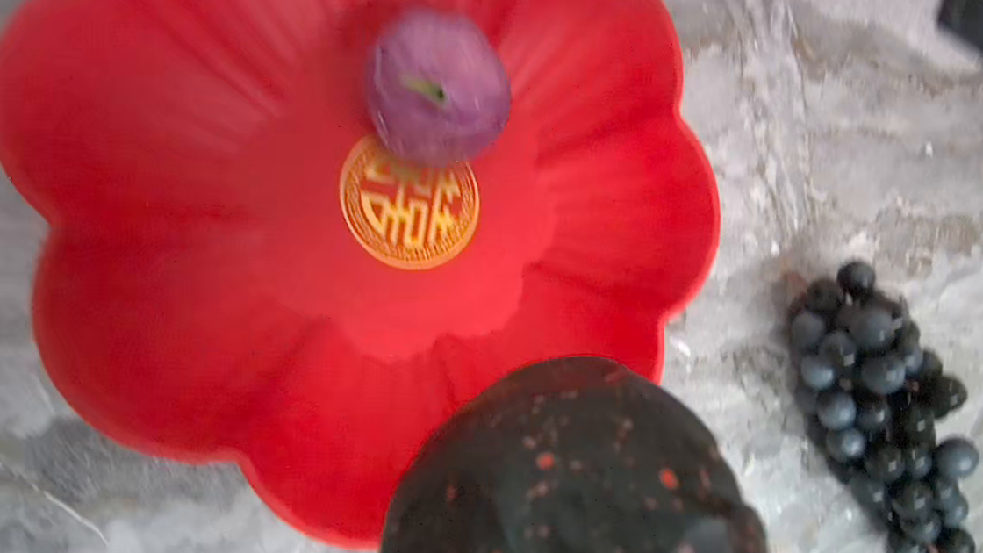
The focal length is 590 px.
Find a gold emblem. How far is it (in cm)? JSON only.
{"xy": [413, 209], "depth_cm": 26.1}
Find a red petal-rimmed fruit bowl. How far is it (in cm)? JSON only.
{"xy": [290, 290], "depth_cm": 24.1}
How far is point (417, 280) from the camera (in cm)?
25.8
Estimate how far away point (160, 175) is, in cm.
21.2
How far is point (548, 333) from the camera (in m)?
0.267
